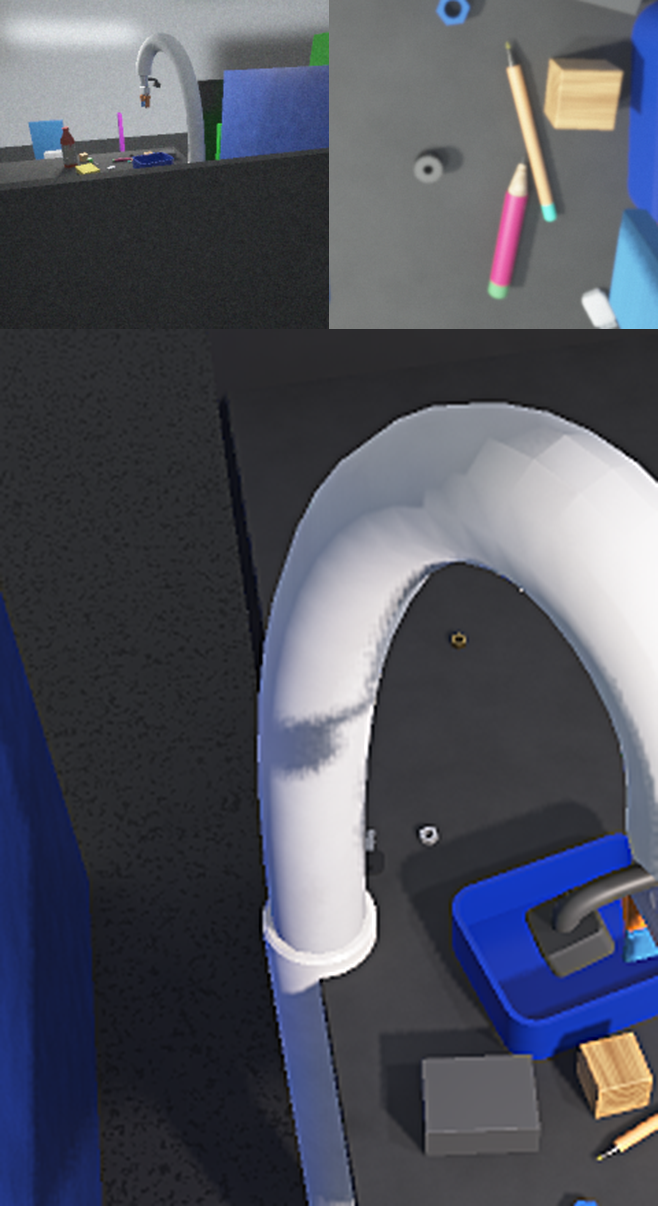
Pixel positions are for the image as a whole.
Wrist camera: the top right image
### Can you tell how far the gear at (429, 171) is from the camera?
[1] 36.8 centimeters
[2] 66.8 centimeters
[1]

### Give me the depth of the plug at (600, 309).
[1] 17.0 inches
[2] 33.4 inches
[1]

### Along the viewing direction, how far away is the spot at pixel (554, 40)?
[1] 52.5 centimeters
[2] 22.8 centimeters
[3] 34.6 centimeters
[3]

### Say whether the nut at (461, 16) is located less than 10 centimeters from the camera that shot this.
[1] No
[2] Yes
[1]

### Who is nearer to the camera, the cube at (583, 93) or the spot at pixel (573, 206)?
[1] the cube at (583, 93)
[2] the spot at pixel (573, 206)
[1]

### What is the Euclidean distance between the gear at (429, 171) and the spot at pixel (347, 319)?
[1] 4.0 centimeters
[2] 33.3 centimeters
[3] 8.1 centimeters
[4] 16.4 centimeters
[4]

